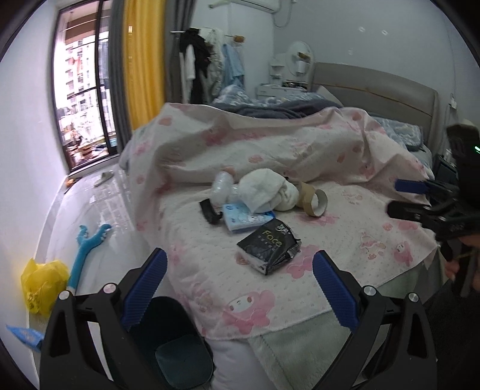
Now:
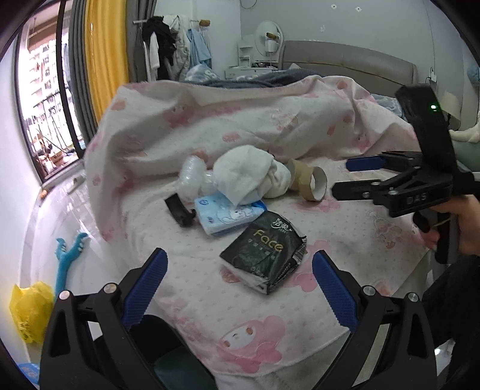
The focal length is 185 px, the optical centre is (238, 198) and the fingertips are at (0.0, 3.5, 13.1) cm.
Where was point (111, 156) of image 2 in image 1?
[156, 162]
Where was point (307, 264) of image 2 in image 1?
[299, 259]
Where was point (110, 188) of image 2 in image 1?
[151, 188]
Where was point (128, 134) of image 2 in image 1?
[172, 146]
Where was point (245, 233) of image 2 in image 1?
[256, 231]
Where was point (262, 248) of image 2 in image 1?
[267, 243]
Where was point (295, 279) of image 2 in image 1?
[287, 268]
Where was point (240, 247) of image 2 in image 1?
[252, 239]
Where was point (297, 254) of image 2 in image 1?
[291, 250]
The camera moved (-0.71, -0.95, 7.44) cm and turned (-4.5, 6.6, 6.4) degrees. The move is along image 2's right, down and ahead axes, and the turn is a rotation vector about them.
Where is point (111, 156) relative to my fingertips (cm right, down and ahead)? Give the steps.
Match in image 1: (156, 162)
Lens distortion: too large to triangulate
Depth by eye: about 24.5 cm
Right of the camera: about -20.8 cm
Down from the camera: about -7.0 cm
From the fingertips = (right, down, depth) - fingertips = (-20.8, -7.0, 24.5) - (0.0, 3.5, 13.1) = (-20.8, -10.5, 11.4) cm
Between the fingers? no
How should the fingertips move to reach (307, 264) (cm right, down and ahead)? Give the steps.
Match in image 1: (299, 259)
Lens distortion: small
Corrected for the turn = (299, 259) rotated by (4.5, -6.6, -6.4) degrees = (280, 236)
Disparity in y = 236 - 264 = -28 px
Pixels from centre = 236 - 198 = 38 px
Depth = (focal length * move down - pixels from centre * move ahead) / disparity = (185 * (-0.95) - 38 * 7.44) / (-28) = (-175.75 - 282.72) / (-28) = -458.47 / (-28) = 16.4 cm
Right of the camera: about 6.7 cm
Down from the camera: about 6.4 cm
From the fingertips = (right, down, depth) - fingertips = (6.7, 6.4, 16.4) - (0.0, 3.5, 13.1) = (6.7, 2.9, 3.3) cm
Between the fingers? no
